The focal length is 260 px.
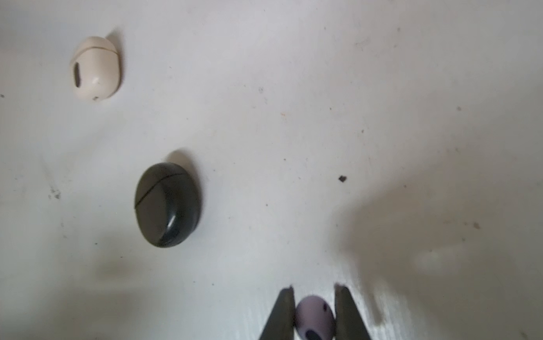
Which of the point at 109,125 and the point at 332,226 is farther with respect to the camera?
the point at 109,125

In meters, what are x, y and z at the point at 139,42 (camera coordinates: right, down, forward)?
(-0.102, -0.095, 0.222)

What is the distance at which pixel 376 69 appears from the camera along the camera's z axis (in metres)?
0.10

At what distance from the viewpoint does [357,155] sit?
108 mm

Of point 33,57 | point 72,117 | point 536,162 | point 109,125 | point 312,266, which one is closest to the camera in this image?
point 536,162

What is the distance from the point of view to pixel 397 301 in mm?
102

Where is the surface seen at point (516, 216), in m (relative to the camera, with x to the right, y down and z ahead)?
(0.079, 0.014, 0.074)

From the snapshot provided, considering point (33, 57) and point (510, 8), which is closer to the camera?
point (510, 8)

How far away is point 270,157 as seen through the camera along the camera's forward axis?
0.451 feet

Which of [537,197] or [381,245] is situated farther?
[381,245]

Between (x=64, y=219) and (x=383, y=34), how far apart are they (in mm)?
371

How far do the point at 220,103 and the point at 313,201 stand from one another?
8.0cm

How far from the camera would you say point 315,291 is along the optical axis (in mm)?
126

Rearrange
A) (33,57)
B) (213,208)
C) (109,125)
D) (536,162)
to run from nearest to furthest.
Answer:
(536,162) < (213,208) < (109,125) < (33,57)

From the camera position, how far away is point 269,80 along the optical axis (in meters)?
0.14

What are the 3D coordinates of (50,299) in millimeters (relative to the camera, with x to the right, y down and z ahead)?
(-255, 140, 369)

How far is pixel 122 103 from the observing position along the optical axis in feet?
0.79

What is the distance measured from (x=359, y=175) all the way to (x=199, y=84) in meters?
0.12

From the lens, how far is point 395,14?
9.4 centimetres

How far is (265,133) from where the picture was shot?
0.457 feet

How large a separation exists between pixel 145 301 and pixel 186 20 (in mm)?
193

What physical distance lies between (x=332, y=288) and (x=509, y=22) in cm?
11.7

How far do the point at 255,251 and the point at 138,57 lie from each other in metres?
0.17
